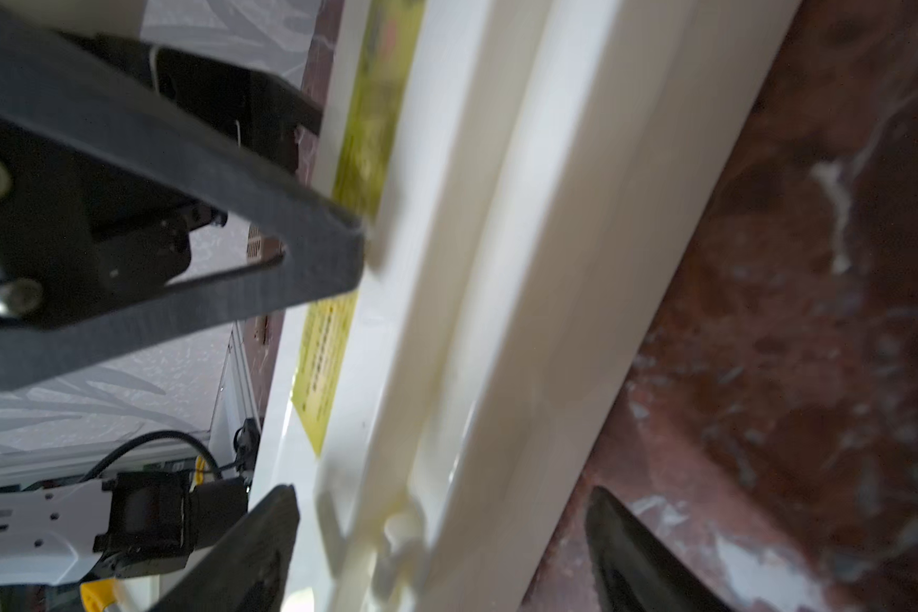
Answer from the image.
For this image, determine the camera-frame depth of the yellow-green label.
8.5 cm
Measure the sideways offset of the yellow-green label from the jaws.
1.1 cm left
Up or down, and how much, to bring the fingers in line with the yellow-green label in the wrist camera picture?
10.8 cm up
